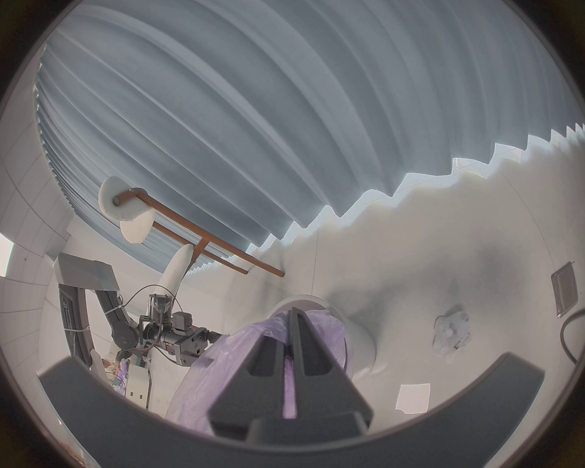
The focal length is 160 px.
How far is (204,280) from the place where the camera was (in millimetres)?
1447

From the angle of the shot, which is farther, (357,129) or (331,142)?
(331,142)

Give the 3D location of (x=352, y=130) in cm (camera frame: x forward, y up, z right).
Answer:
(39.3, 30.4, 17.7)

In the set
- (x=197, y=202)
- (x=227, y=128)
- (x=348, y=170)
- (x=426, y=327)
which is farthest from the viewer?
(x=197, y=202)

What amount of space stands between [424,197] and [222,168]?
2.581 feet

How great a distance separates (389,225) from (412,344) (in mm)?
373

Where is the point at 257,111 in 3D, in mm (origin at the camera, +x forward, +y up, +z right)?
(348, 325, -92)

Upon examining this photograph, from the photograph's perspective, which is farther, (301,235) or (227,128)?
(301,235)

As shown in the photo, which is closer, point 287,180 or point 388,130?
point 388,130

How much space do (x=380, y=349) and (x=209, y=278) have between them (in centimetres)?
148.2

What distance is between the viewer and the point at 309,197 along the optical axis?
68.0 centimetres

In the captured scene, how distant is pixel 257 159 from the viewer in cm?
52.9

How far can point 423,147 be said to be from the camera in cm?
36.8

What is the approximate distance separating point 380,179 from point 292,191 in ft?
1.124

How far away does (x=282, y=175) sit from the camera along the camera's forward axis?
1.939 feet

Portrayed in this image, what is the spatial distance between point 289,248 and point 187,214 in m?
0.620

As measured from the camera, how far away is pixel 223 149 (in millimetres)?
471

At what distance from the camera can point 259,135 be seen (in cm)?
49.4

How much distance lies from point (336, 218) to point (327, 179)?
22.2 centimetres

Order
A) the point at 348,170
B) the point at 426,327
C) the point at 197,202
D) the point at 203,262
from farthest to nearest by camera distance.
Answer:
1. the point at 203,262
2. the point at 197,202
3. the point at 348,170
4. the point at 426,327

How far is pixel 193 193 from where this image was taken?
687mm

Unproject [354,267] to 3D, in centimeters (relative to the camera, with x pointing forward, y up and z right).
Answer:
(51.0, -11.1, 21.3)

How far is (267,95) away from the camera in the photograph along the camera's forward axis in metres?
0.338
